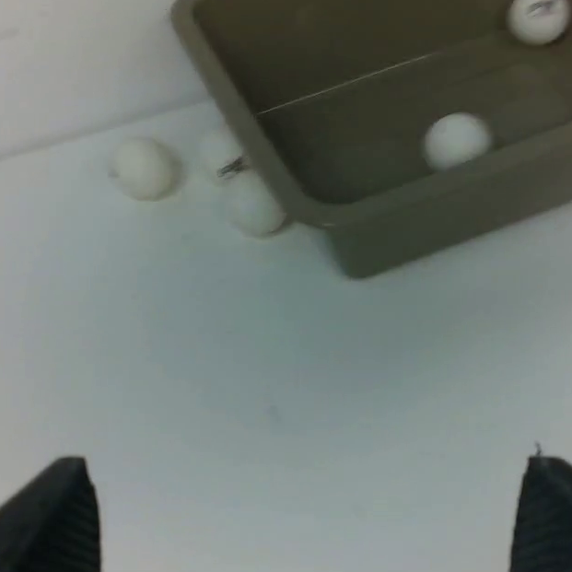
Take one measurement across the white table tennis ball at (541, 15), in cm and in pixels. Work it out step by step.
Actual size ≈ 4.3 cm
Opposite edges: (508, 15), (570, 15)
Size in pixels = 570 − 508 = 62 px
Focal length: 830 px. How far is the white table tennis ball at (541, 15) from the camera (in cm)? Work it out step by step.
Depth = focal length × actual size ÷ size in pixels = 830 × 4.3 ÷ 62 = 57.6 cm
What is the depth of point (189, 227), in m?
0.538
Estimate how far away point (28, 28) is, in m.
0.521
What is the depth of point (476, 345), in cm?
47.4
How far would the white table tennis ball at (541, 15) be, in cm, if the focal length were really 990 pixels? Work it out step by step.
Depth = focal length × actual size ÷ size in pixels = 990 × 4.3 ÷ 62 = 68.7 cm
